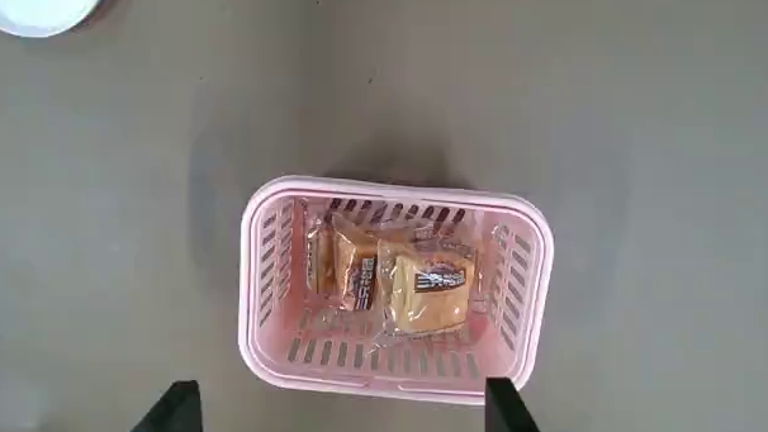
<question>Give me the side offset to the small pink basket at column 292, row 350, measured from the fingertips. Roughly is fine.</question>
<answer>3 inches left</answer>
<question>How much farther forward along the gripper's pointing direction is the small pink basket at column 292, row 350 than the fingertips? Roughly is fine.</question>
<answer>13 inches</answer>
